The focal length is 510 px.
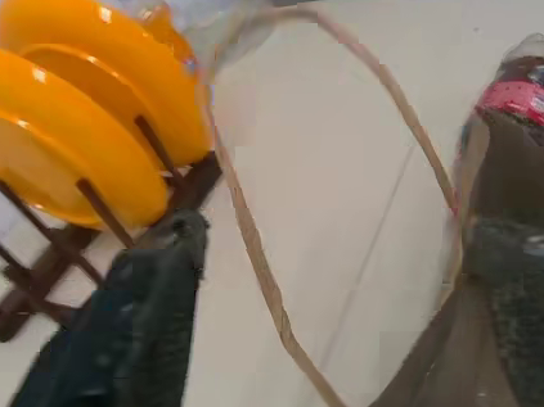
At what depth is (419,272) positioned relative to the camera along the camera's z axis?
0.311 meters

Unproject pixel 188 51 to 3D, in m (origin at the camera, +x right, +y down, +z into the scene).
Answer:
(-0.087, -0.159, 0.532)

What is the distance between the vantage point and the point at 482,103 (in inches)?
12.09

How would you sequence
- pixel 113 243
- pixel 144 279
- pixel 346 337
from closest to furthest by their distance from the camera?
pixel 144 279 → pixel 346 337 → pixel 113 243

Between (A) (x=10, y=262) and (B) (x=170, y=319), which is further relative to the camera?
(A) (x=10, y=262)

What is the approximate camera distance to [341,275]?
13.05 inches

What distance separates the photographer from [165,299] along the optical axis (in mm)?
77

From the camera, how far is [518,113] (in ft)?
0.937

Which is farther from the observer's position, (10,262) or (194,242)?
(10,262)

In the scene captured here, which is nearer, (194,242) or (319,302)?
(194,242)

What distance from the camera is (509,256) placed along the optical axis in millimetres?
85

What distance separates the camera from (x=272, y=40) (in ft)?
2.086

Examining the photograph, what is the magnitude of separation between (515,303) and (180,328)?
0.181 feet

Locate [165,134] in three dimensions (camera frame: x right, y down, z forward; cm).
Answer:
(-8.3, -5.4, 39.9)

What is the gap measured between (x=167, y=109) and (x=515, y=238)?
1.078 feet

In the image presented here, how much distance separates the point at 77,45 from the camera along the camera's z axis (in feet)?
1.145

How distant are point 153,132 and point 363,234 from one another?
0.177m

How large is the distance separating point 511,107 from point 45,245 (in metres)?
0.403

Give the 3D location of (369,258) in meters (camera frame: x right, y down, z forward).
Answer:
(0.064, 0.037, 0.333)

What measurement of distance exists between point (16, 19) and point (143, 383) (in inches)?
14.08

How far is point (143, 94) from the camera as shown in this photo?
0.369 metres

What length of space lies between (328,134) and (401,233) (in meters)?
0.141

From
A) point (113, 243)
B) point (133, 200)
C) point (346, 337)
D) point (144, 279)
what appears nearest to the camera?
point (144, 279)
